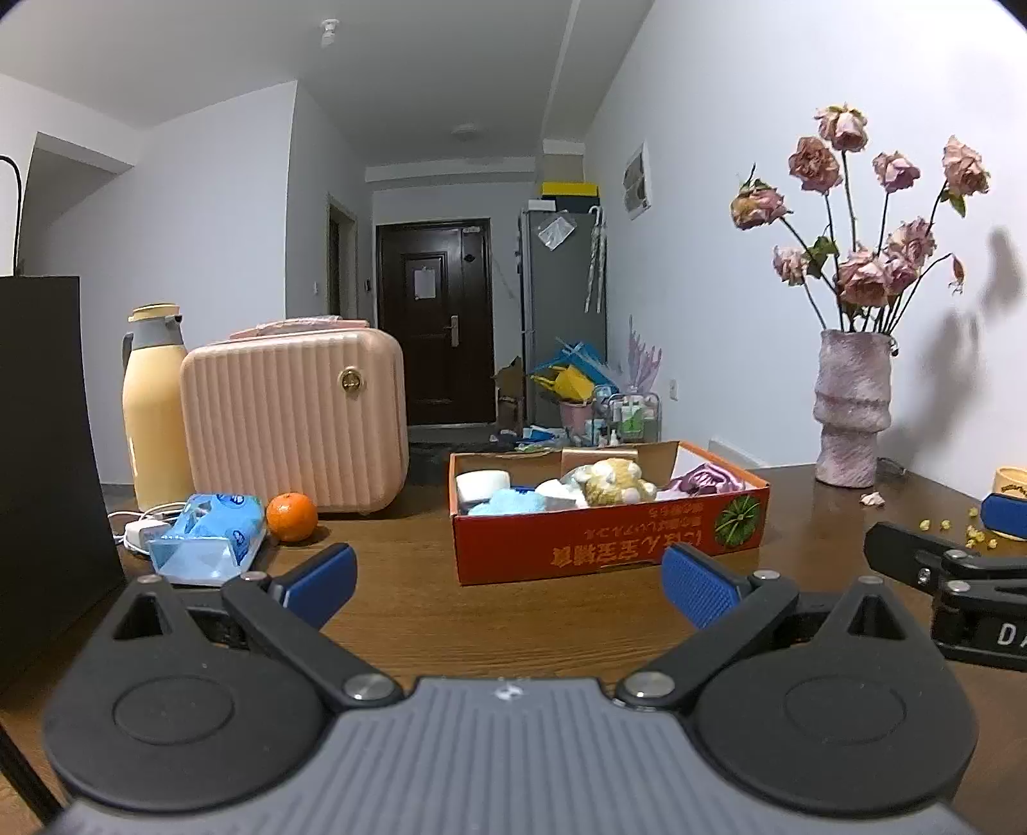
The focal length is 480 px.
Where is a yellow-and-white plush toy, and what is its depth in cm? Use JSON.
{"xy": [610, 482], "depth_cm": 43.3}
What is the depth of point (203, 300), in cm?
249.5
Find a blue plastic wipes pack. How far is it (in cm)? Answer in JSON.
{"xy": [212, 536], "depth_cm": 39.3}
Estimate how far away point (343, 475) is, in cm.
57.7
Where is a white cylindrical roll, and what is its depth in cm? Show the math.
Pixel: (482, 484)
Edge pixels: (457, 493), (508, 475)
Apparent size = √((508 - 457)² + (493 - 475)²) = 54 px
Physical size ≈ 6.0 cm
Distance = focal length · physical size / apparent size = 480 · 6.0 / 54 = 53.3 cm
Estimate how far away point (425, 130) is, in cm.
345.1
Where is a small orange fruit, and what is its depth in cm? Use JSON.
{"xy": [291, 517], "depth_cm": 50.4}
